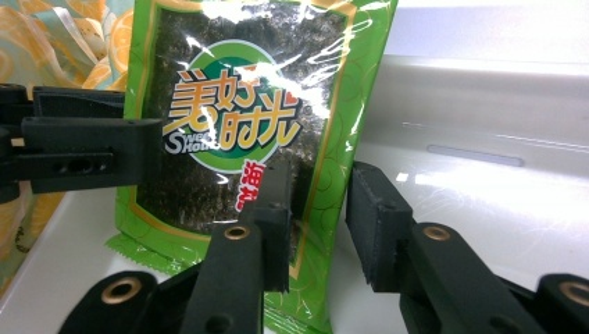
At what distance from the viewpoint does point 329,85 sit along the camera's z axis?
10.3 cm

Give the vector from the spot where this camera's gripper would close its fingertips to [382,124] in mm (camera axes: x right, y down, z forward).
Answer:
(32, -26, 25)

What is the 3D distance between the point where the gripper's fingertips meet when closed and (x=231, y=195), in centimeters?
3.5

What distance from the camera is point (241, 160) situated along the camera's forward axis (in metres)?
0.117

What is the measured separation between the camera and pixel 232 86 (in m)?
0.117

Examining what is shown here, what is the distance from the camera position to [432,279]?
0.188ft

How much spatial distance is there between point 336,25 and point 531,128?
8.1 centimetres

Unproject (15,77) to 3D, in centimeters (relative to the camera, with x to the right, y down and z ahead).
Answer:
(-14.0, -4.5, 15.2)

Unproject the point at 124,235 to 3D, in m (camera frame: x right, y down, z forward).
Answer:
(-0.082, 0.034, 0.146)

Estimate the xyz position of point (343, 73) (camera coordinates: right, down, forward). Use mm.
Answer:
(17, -31, 100)

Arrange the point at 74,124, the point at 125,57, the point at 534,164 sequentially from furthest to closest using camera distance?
the point at 125,57 > the point at 534,164 > the point at 74,124

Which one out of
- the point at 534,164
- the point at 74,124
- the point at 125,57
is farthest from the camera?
the point at 125,57

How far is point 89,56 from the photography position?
0.680 ft

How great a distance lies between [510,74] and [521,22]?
0.234 ft

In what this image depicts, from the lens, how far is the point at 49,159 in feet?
0.297

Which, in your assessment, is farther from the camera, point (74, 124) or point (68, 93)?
point (68, 93)

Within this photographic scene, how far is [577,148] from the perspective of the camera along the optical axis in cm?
10.8

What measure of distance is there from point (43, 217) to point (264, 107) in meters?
0.129

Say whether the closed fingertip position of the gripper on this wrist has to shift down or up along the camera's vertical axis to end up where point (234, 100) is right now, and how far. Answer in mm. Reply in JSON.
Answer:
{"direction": "up", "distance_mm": 32}

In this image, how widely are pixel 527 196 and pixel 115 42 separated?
0.674 feet

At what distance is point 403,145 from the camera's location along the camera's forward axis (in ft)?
0.440

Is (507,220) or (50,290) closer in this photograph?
(507,220)

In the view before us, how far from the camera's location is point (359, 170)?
8.8cm

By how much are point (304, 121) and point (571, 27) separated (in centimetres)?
13.3

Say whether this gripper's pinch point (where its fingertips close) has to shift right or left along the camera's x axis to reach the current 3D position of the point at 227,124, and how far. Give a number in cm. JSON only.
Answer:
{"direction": "left", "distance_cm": 3.5}

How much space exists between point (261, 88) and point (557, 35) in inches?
5.38

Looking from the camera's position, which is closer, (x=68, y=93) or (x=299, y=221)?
(x=299, y=221)
